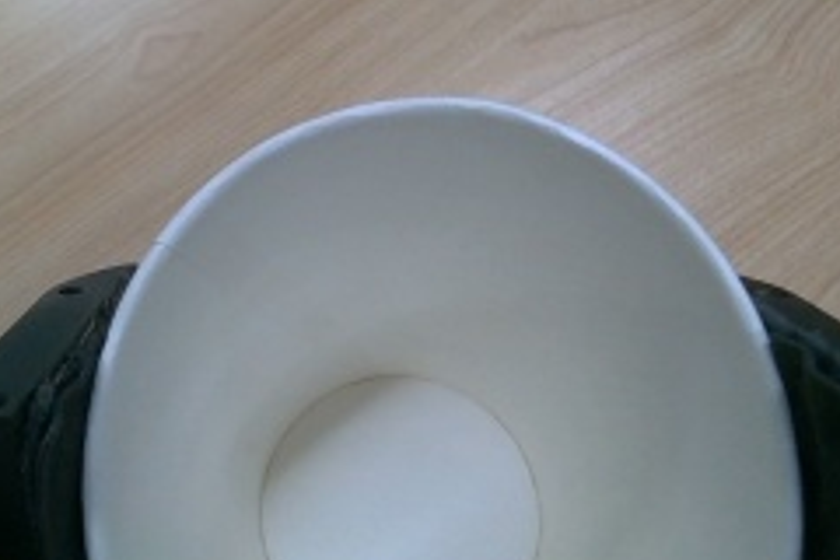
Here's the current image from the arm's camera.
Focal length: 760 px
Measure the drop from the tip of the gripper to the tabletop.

5.5 centimeters

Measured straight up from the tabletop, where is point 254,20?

0.0 centimeters

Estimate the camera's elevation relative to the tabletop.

16.2 centimeters

